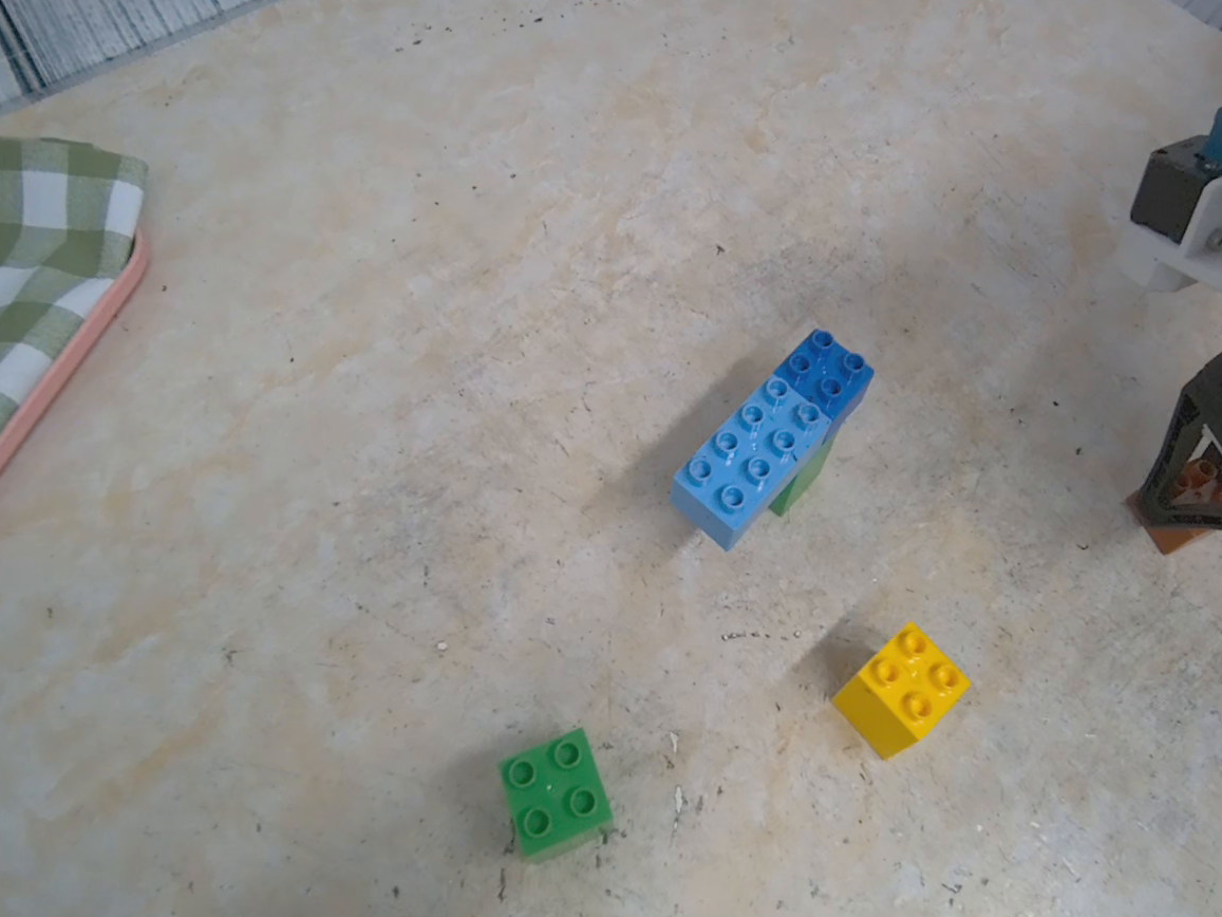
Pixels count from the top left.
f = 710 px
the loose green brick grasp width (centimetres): 3
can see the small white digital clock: no
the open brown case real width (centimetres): not in the image
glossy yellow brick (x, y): (903, 690)
